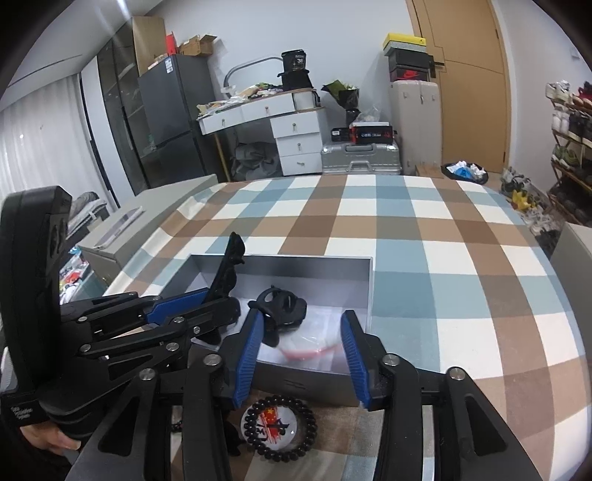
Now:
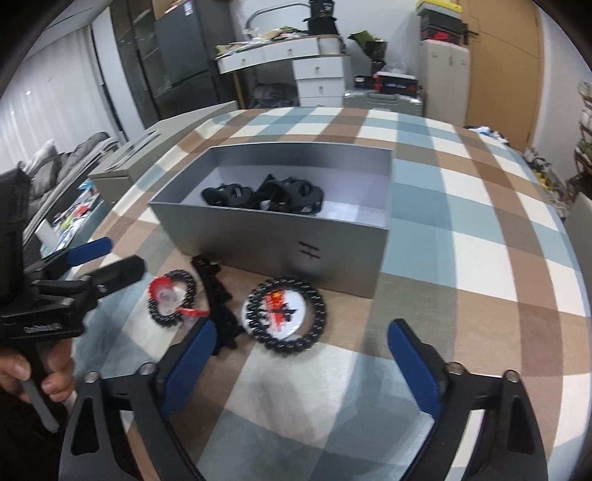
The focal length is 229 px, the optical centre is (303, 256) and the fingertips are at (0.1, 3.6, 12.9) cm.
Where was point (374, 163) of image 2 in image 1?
[354, 272]
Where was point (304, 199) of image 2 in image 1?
[288, 316]
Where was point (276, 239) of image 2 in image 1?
[264, 375]
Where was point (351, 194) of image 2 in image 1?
[333, 298]
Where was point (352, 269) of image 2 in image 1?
[336, 391]
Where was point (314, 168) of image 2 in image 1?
[296, 278]
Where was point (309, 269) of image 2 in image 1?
[297, 391]
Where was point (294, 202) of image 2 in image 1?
[279, 320]
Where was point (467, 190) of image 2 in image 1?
[450, 262]
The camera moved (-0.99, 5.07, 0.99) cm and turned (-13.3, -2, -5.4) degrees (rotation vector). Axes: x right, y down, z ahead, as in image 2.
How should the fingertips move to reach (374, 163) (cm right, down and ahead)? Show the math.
In image 1: (354, 272)
Lens distortion: too large to triangulate
Depth by eye ≈ 17.1 cm
Right of the camera ≈ 5.9 cm
Down from the camera ≈ -7.7 cm
Offset = (right, down, depth) - fingertips = (5.9, -7.7, 17.1) - (0.1, 3.6, 12.9) = (5.8, -11.3, 4.2) cm
Would closing now pinch that exact spot? no
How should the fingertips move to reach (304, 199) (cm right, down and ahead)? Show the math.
In image 1: (288, 316)
Lens distortion: small
Corrected for the turn = (288, 316) rotated by (13.3, 2, 5.4) degrees = (293, 260)
Parallax in y = 260 - 199 = 61 px
Pixels from centre = 260 - 256 = 4 px
Depth = (focal length · move down - pixels from centre · move ahead) / parallax = (229 · 5.07 - 4 · 0.99) / 61 = (1161.03 - 3.96) / 61 = 1157.07 / 61 = 19.0 cm
Right of the camera ≈ 0.1 cm
Down from the camera ≈ -4.9 cm
Offset = (right, down, depth) - fingertips = (0.1, -4.9, 19.0) - (0.1, 3.6, 12.9) = (0.0, -8.5, 6.1) cm
Would closing now pinch that exact spot? no
